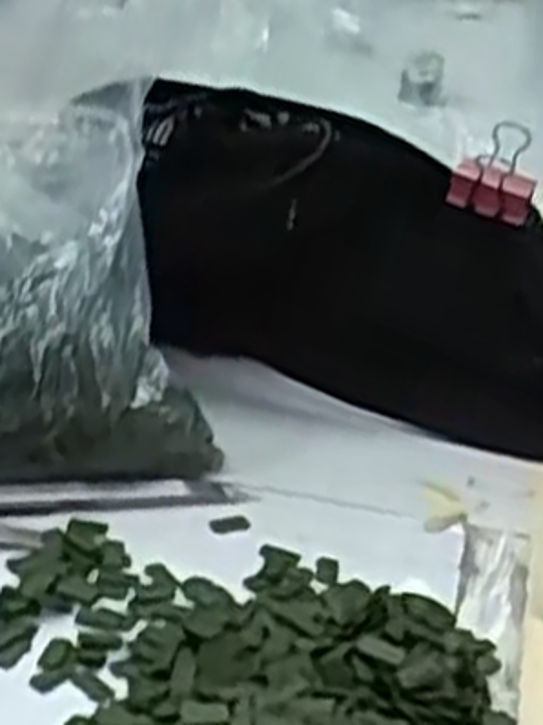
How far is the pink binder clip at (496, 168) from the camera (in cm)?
52.3
